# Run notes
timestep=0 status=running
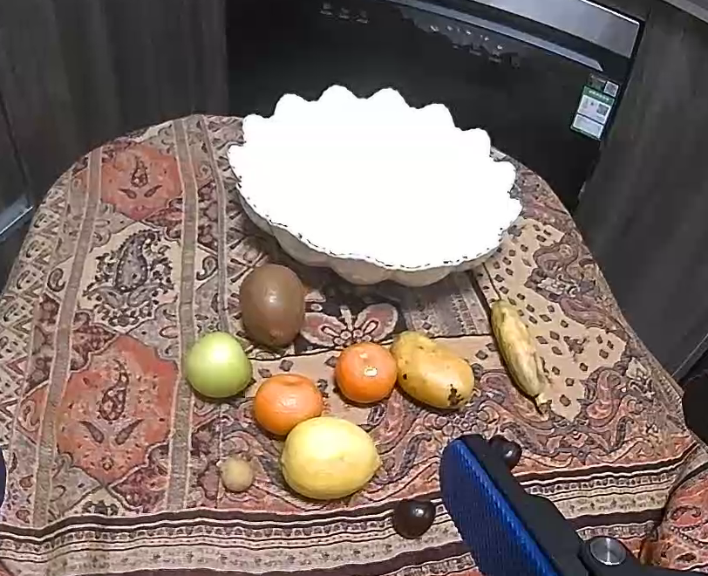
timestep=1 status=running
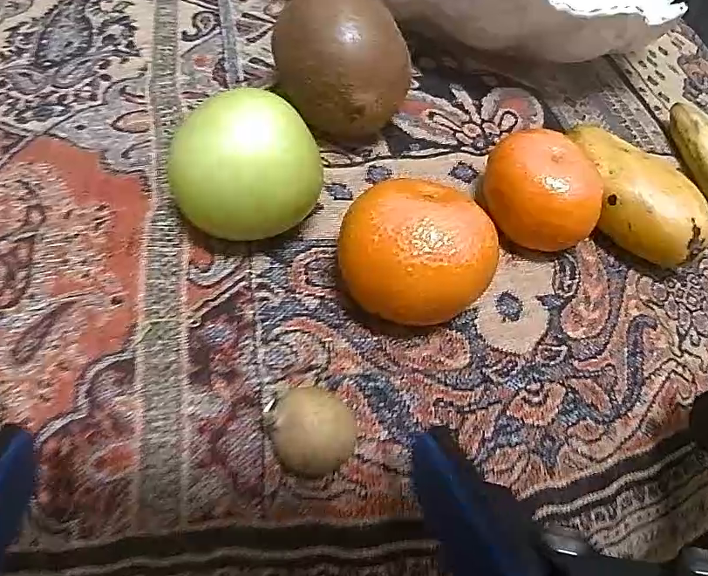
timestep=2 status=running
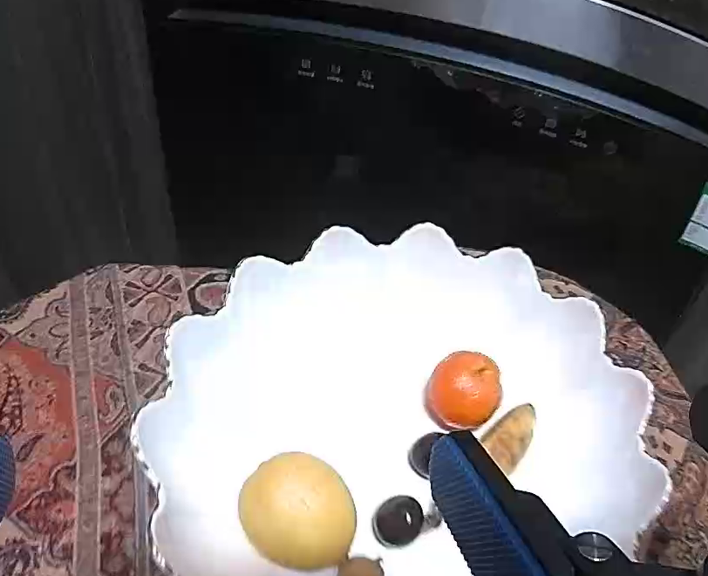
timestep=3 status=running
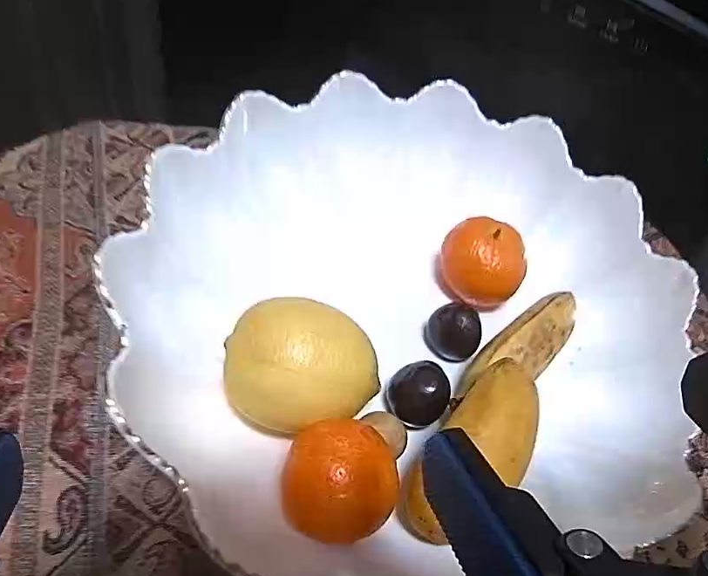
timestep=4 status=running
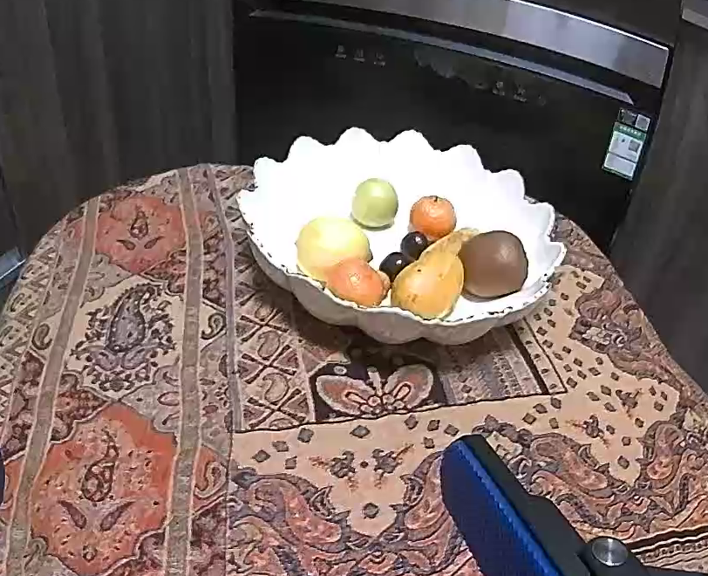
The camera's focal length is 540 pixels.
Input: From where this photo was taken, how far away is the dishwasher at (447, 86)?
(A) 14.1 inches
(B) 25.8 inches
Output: (B)
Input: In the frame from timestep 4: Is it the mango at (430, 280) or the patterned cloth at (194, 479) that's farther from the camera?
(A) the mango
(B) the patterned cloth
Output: (A)
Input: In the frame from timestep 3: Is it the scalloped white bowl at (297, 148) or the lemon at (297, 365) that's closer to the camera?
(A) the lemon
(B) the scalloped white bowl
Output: (A)
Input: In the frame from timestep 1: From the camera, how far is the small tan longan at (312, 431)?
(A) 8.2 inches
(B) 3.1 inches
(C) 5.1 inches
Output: (C)
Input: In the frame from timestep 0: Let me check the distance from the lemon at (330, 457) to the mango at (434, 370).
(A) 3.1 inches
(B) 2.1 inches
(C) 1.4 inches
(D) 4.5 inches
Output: (D)
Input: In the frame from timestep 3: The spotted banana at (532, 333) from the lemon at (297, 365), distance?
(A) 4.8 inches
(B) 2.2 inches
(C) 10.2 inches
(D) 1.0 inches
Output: (A)
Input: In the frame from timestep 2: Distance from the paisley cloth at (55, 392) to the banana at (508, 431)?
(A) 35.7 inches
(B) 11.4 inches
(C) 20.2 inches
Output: (B)
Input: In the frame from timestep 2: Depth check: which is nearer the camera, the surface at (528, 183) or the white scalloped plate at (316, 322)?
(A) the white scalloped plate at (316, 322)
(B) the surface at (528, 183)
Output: (A)
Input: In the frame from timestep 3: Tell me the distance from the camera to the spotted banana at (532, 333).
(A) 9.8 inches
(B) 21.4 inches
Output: (A)
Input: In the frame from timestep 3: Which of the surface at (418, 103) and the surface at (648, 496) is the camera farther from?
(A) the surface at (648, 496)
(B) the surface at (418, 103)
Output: (B)
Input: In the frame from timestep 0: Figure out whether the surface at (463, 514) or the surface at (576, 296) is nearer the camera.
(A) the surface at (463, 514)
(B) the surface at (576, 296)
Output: (A)
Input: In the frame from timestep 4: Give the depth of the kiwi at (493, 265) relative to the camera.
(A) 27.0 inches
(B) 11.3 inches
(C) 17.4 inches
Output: (C)
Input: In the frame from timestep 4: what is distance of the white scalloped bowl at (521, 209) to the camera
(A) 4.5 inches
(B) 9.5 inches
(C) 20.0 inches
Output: (C)
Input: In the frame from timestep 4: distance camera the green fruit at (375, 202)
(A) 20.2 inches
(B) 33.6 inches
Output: (A)
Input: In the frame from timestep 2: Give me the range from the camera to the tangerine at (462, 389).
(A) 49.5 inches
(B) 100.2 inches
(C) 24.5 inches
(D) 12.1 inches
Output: (D)
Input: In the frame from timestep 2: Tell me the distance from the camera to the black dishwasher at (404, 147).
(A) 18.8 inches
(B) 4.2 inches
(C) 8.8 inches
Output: (A)
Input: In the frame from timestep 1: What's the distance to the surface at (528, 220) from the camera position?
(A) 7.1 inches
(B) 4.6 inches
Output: (A)
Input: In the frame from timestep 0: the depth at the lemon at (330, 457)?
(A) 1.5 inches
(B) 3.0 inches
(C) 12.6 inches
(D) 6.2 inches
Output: (C)
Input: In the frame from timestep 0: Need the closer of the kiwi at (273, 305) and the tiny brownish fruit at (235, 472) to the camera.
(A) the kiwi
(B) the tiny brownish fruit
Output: (B)
